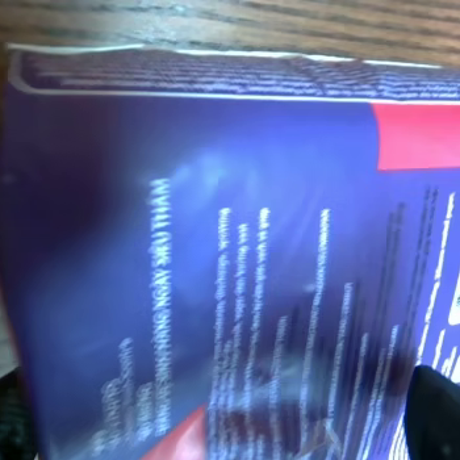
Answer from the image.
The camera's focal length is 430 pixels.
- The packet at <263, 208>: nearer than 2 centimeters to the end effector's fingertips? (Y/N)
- N.
